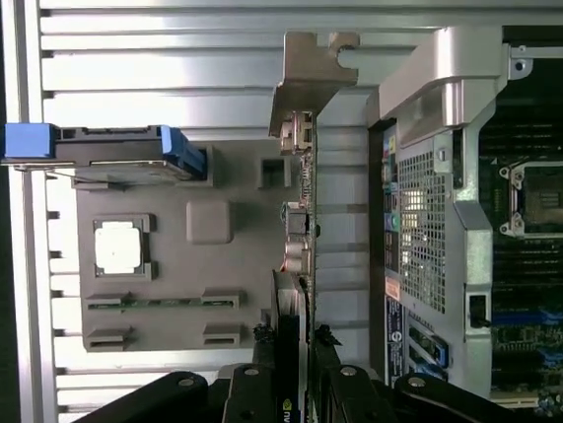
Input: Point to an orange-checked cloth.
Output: orange-checked cloth not visible
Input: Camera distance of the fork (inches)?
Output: no fork in this image
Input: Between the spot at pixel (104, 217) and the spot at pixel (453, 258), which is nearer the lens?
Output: the spot at pixel (453, 258)
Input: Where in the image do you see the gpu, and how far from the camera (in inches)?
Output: (295, 247), 6.1 in
